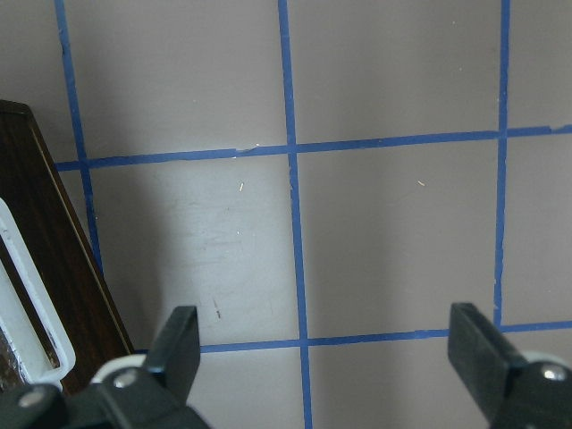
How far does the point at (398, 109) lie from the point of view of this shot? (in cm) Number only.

46.1

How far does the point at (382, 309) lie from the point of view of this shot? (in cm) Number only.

50.4

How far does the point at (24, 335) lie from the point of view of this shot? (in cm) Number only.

33.3

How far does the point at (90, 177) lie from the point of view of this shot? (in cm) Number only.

47.1

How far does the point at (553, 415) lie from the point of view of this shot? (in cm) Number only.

8.3

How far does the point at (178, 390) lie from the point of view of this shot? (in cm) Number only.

11.7

